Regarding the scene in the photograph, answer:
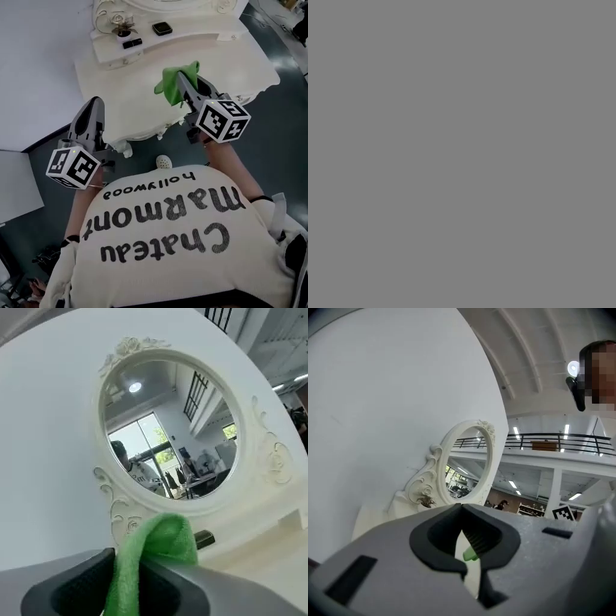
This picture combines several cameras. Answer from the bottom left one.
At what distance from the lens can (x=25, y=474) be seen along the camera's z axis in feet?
1.627

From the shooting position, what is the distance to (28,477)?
494mm

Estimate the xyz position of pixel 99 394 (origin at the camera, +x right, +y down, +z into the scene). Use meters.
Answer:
(-0.193, -0.254, 0.496)

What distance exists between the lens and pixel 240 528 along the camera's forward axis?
35.2 cm

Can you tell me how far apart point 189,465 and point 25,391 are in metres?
0.882

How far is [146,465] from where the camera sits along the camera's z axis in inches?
19.66

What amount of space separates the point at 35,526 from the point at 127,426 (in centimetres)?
57.9

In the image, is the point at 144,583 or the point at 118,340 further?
the point at 118,340

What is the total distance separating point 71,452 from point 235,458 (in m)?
0.600

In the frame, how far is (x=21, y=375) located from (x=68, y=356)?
33.7 cm

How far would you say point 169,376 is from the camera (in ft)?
1.869

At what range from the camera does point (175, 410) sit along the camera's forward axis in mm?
555

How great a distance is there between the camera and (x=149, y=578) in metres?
0.075

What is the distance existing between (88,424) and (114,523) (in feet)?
1.249

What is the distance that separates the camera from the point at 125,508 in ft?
1.449

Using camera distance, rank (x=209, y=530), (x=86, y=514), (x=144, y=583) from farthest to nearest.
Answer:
(x=86, y=514)
(x=209, y=530)
(x=144, y=583)

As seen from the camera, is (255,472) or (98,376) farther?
(98,376)

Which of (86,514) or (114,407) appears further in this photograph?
(114,407)

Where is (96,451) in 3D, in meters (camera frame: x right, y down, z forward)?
(-0.210, -0.042, 0.511)

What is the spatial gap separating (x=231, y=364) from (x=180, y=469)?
466 mm

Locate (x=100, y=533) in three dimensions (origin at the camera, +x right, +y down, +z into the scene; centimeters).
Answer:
(-18.6, 25.7, 46.4)

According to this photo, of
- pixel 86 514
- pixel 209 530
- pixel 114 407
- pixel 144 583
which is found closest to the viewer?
pixel 144 583

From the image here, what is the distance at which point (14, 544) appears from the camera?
44.7cm
